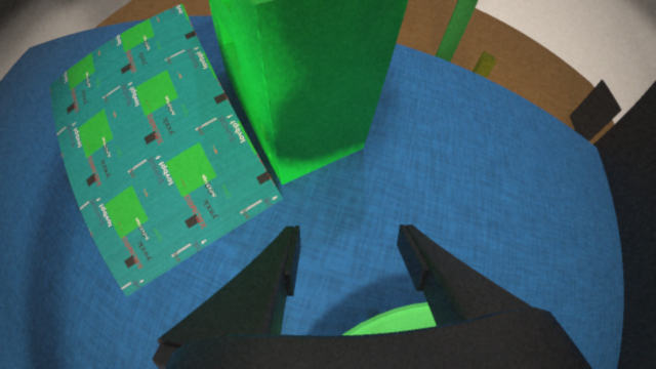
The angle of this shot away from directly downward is 28°.
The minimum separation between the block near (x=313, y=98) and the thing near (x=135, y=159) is 5 mm.
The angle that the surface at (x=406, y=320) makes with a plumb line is 69°.
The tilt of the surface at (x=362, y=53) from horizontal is 90°.
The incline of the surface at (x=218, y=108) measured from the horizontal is 28°.
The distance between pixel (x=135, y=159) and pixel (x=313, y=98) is 127 mm.
